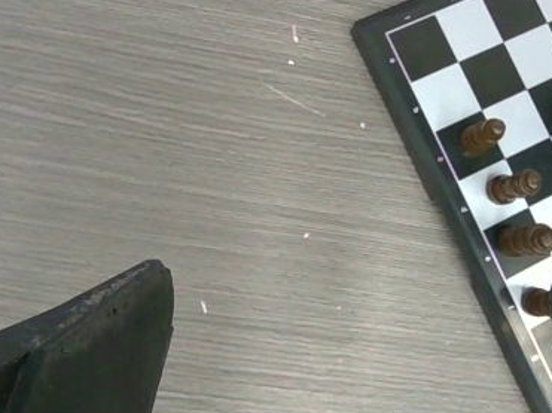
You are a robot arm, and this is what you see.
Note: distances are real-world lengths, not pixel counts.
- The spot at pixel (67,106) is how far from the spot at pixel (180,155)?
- 6.7 centimeters
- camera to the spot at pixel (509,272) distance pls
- 35.4 centimeters
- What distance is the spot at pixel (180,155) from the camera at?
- 37.4 centimeters
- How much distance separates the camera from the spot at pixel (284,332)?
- 36.7 centimeters
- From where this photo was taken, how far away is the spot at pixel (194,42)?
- 37.9 centimeters
